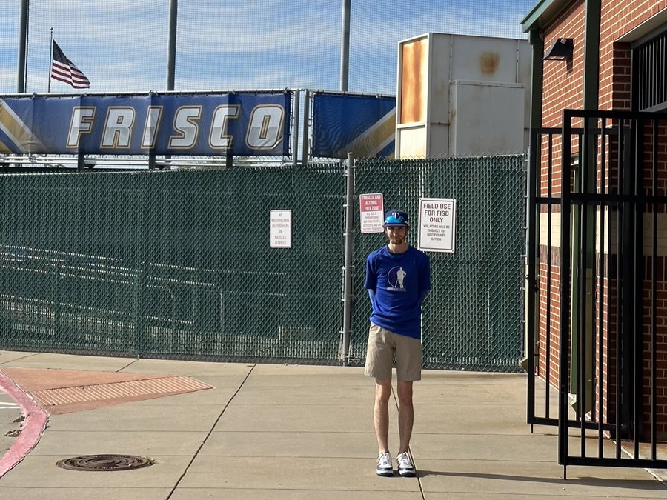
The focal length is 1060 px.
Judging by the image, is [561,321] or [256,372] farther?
[256,372]

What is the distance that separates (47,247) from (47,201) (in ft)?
2.02

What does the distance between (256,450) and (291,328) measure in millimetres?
4656

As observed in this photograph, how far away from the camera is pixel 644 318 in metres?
8.27

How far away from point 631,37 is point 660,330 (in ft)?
7.53

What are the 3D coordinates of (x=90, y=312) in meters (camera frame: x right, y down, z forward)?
(-3.11, 0.79, 13.57)

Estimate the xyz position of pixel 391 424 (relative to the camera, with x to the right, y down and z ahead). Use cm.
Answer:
(49, 146, 891)

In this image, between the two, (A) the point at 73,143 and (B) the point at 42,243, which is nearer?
(B) the point at 42,243

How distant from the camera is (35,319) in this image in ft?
45.8

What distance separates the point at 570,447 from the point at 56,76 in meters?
19.4

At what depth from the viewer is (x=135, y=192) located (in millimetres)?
13321

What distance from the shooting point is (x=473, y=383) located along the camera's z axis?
1108 centimetres

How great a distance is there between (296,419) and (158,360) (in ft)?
14.3

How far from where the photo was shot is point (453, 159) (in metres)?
11.6

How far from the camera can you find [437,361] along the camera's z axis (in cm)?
1178

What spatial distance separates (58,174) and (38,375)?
3160 millimetres

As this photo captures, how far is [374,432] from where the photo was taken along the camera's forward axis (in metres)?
8.60

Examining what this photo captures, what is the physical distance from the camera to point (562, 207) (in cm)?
679

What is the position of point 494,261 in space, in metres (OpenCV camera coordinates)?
(1.74, 0.13, 11.49)

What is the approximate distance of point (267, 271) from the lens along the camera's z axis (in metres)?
12.5

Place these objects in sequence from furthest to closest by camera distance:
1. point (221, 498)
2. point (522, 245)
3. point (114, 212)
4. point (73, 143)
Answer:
point (73, 143) > point (114, 212) > point (522, 245) > point (221, 498)

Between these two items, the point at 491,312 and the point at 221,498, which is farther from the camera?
the point at 491,312

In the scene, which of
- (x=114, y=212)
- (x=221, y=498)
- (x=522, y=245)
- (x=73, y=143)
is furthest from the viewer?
(x=73, y=143)
